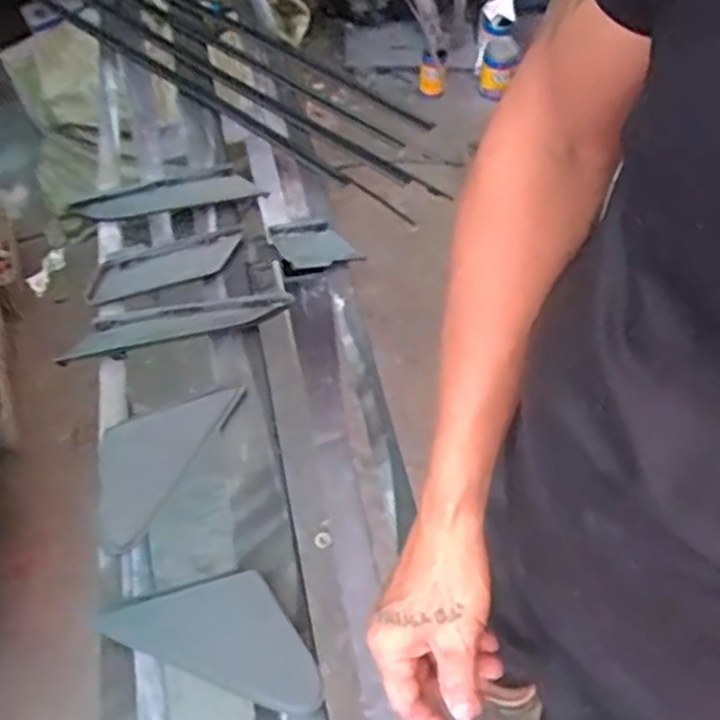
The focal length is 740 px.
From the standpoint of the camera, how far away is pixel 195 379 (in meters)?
0.698

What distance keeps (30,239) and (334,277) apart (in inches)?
47.56

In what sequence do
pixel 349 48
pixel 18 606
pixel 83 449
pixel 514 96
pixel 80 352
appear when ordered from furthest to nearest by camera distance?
pixel 349 48
pixel 83 449
pixel 18 606
pixel 80 352
pixel 514 96

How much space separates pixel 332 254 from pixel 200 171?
20.1 cm

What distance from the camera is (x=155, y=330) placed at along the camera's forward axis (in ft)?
2.351

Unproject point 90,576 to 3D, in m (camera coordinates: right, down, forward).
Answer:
(-0.498, 0.400, 1.359)

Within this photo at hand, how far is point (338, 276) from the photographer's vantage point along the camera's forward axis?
80.0cm

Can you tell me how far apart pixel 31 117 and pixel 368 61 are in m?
0.956

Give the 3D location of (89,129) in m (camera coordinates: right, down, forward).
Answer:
(-0.627, -0.533, 1.705)

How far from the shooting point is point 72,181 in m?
1.730

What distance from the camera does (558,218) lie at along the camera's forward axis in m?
0.421

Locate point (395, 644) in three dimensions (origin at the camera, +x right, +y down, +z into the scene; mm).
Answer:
(22, 172, 443)

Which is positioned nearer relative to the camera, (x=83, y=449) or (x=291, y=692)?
(x=291, y=692)

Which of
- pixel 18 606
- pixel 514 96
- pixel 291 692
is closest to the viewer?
pixel 514 96

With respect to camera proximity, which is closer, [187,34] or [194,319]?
[194,319]

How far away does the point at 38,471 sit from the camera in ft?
4.545

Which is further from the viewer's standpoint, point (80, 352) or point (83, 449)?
point (83, 449)

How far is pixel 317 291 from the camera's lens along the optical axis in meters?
0.810

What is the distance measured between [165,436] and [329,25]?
5.496 ft

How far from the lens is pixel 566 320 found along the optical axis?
386 millimetres

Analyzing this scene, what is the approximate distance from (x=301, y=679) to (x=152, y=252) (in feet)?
1.525

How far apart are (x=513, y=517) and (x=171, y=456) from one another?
32.6cm

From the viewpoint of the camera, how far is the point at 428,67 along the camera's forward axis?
197.7 cm
